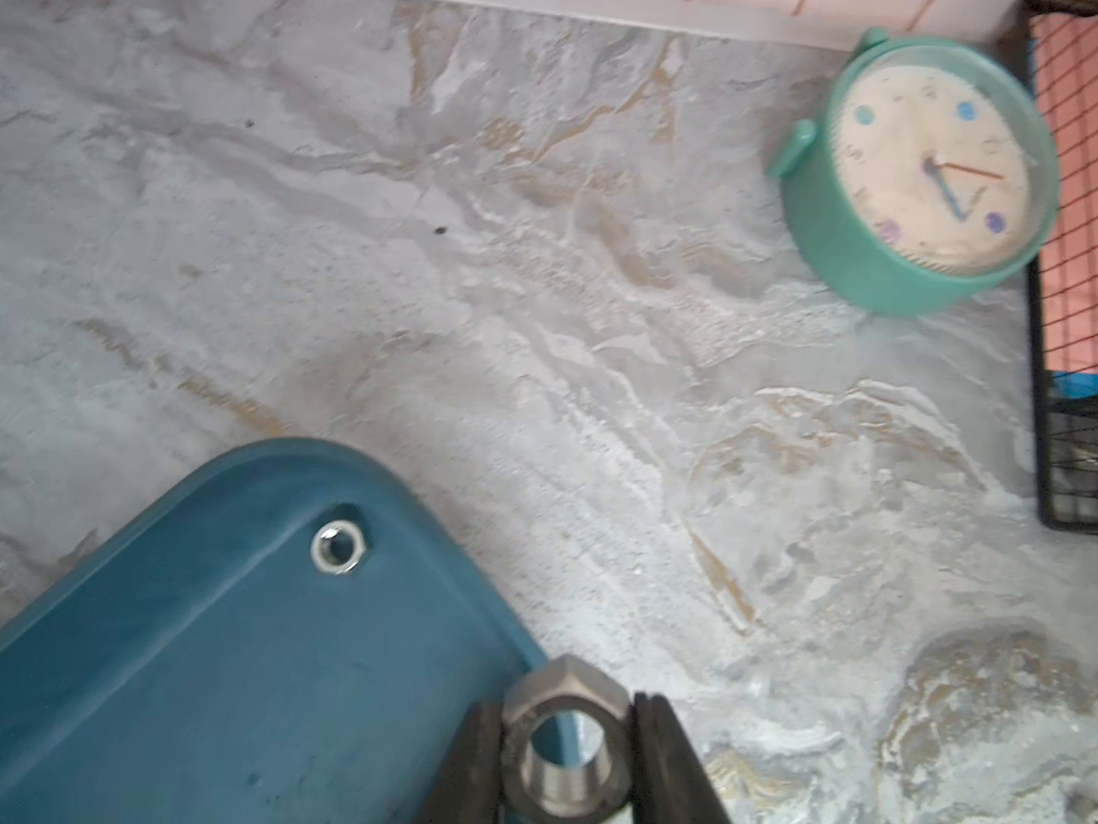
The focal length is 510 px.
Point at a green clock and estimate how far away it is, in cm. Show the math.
Location: (918, 175)
Edge pixels: (821, 105), (1026, 262)
Size in the image = sqrt((1026 - 821)^2 + (262 - 105)^2) = 258 px
True size: about 11.9 cm
Distance from the camera = focal length * true size / size in the image = 510 * 11.9 / 258 = 23.5 cm
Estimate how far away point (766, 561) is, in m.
0.240
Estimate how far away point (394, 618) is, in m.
0.218
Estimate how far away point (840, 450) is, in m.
0.252
